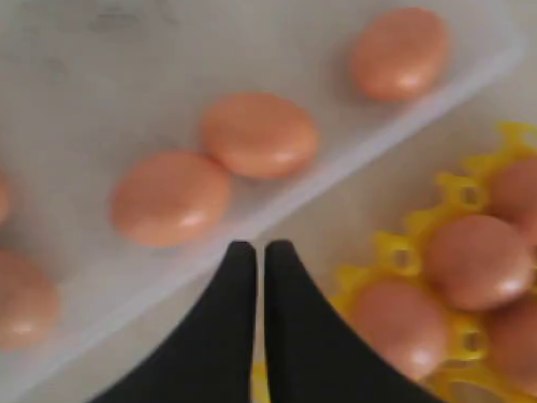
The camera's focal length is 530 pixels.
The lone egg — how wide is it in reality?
Roughly 5.0 centimetres.
